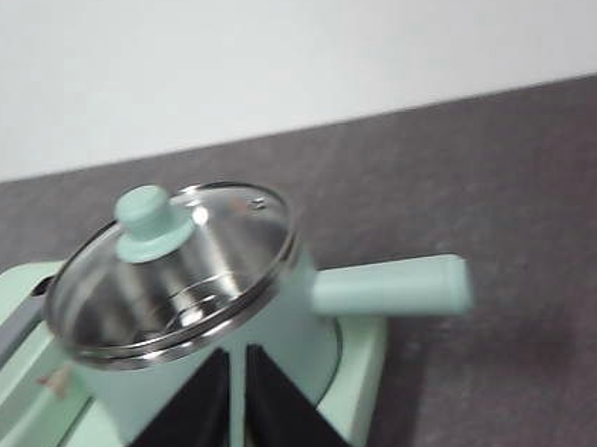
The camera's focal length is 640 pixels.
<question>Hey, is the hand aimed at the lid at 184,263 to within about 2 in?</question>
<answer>No</answer>
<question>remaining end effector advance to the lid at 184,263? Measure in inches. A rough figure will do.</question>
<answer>9</answer>
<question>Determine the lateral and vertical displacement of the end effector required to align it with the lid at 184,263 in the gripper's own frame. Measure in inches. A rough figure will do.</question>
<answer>1 left, 3 down</answer>
